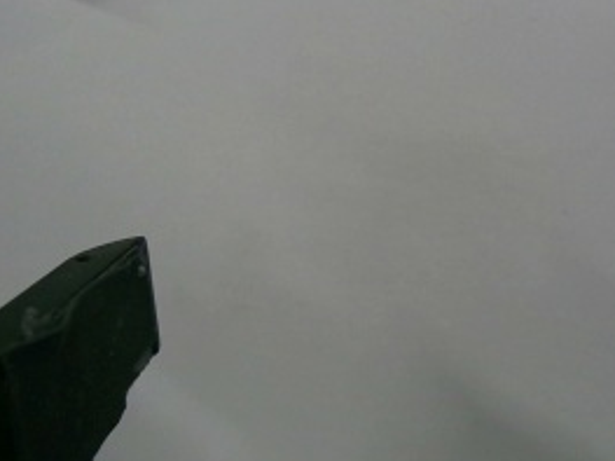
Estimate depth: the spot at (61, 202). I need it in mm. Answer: 200 millimetres.
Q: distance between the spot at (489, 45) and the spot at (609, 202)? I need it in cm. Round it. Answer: 9 centimetres.
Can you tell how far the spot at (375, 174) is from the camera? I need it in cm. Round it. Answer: 19 centimetres.
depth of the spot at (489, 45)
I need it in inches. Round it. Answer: 9 inches.
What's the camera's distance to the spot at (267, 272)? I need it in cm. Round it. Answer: 17 centimetres.
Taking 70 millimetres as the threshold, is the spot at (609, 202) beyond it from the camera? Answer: Yep.
